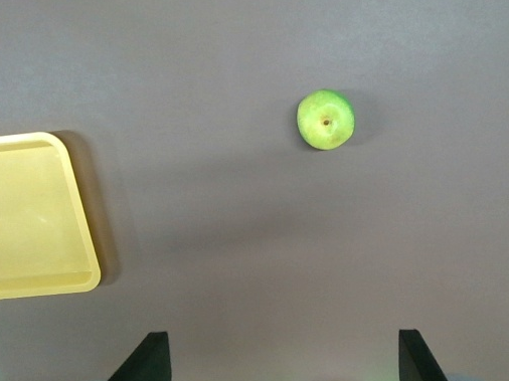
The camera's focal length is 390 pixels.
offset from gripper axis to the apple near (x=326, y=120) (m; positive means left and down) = -0.035, -0.119
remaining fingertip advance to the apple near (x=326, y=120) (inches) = 14.2
